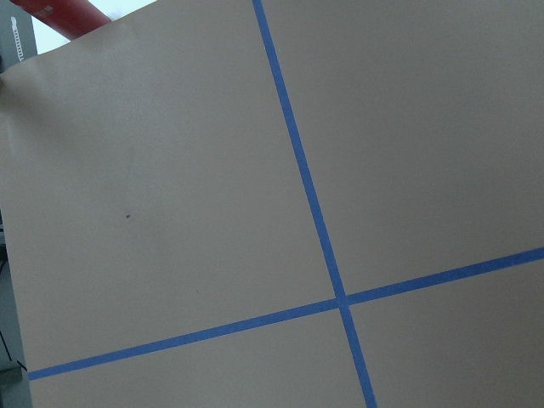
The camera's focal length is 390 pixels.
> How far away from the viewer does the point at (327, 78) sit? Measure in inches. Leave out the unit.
16.5
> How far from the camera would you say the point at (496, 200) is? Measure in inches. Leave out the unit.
14.5
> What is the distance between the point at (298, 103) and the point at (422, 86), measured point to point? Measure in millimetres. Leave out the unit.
125
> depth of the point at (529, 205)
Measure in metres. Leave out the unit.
0.361
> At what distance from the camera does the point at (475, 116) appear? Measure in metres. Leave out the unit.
0.379
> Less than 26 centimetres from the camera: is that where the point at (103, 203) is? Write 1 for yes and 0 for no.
0
